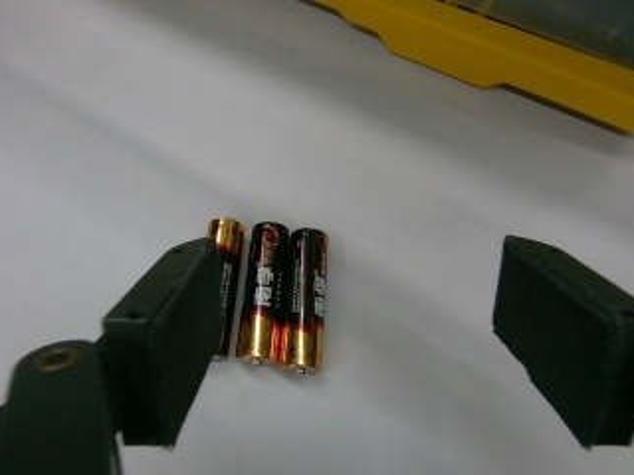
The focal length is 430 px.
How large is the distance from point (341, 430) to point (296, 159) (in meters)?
0.107

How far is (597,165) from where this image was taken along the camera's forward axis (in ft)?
0.579

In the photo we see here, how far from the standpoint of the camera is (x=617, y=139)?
0.182 meters

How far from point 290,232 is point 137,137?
0.287 feet

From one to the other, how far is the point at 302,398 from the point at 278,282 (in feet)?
0.128

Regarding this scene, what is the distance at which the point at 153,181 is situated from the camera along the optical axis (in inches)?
7.09

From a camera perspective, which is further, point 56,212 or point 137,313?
point 56,212

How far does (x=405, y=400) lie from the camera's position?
13.9 centimetres

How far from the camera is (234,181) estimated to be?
0.178m

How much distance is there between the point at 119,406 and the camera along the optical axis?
2.66 inches

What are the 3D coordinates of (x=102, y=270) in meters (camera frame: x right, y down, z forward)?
(-0.081, 0.012, 0.163)

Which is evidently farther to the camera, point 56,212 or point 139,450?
point 56,212

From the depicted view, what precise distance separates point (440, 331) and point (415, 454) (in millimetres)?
40

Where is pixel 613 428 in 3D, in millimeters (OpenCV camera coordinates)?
(49, 31, 70)

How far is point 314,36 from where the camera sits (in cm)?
21.6

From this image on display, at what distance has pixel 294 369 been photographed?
139 mm

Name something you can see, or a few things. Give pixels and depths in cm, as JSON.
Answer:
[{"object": "matte white table", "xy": [52, 149], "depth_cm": 18.9}]

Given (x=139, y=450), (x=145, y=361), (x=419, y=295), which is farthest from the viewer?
(x=419, y=295)
